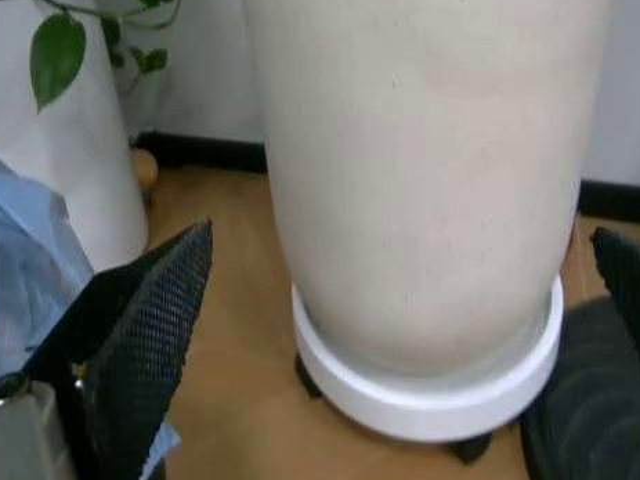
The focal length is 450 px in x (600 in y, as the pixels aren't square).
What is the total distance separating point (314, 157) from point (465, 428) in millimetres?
312

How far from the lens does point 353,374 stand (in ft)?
1.89

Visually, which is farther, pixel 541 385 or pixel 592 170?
pixel 592 170

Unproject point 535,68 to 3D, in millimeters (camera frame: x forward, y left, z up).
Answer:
(379, -192, 114)

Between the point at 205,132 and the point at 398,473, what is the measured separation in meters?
0.86

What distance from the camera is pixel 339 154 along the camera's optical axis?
443 millimetres

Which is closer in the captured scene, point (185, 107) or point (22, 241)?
point (22, 241)

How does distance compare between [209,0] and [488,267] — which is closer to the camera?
[488,267]

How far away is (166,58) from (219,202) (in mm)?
277

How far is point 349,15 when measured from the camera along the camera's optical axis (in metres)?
0.38

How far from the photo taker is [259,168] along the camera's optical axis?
1174 mm

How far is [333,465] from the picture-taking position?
2.003 ft

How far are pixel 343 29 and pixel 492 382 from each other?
365 millimetres

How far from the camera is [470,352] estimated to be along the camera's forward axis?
0.52m

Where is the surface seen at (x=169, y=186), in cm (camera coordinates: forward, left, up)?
(119.5, 38.7, 10.5)

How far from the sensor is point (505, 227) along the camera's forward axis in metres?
0.44

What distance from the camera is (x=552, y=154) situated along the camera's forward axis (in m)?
0.43

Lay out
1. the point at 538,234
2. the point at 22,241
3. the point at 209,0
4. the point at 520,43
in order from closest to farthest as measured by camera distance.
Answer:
the point at 22,241 < the point at 520,43 < the point at 538,234 < the point at 209,0

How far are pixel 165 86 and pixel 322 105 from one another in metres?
0.88

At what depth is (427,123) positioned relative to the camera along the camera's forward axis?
0.40 metres

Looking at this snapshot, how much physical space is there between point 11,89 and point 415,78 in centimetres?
65.1

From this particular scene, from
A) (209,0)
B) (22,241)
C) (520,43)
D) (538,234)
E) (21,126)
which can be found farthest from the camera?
(209,0)

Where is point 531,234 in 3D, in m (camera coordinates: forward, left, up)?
(0.459, -0.226, 0.004)
